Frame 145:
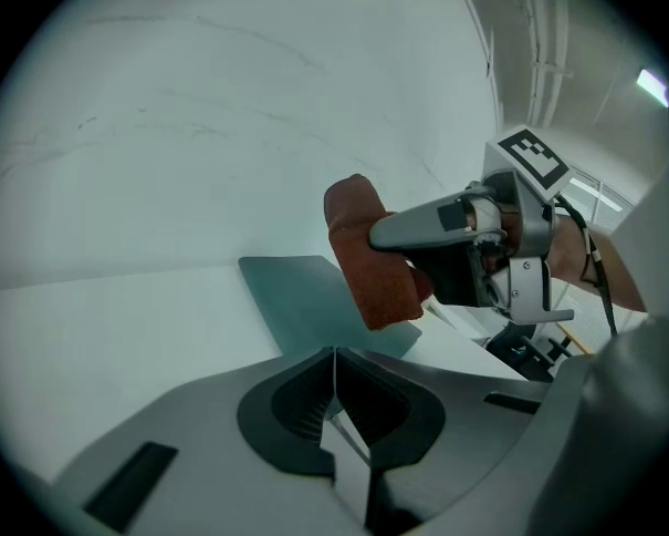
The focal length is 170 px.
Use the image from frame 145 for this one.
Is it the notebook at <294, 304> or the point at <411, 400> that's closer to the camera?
point at <411, 400>
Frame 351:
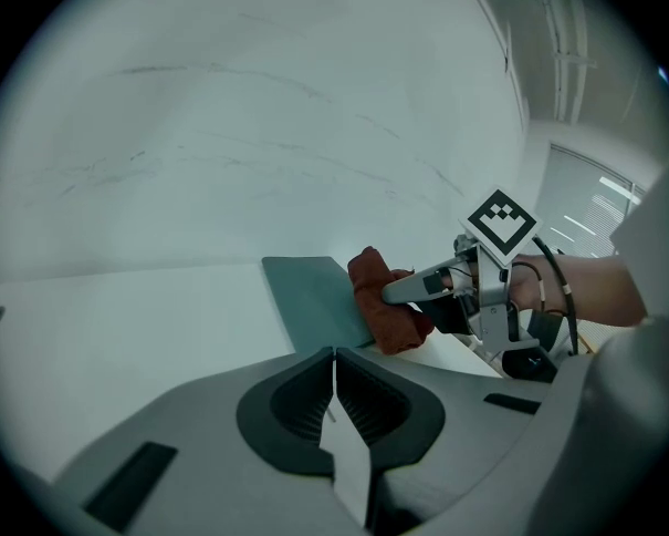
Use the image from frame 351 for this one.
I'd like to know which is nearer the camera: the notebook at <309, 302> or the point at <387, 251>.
notebook at <309, 302>
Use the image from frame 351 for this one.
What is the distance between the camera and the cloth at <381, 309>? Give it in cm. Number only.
20.3
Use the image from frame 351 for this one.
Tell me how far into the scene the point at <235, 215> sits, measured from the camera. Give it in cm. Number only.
24.8
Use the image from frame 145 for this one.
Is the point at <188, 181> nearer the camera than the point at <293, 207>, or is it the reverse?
point at <188, 181>
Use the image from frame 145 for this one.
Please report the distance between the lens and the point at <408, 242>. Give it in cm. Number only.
12.3
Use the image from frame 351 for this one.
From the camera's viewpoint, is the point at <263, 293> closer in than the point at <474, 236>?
no
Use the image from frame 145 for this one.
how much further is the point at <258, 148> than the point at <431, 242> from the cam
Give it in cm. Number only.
6.5
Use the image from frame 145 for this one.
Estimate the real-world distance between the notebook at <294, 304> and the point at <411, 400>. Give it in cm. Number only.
15.3
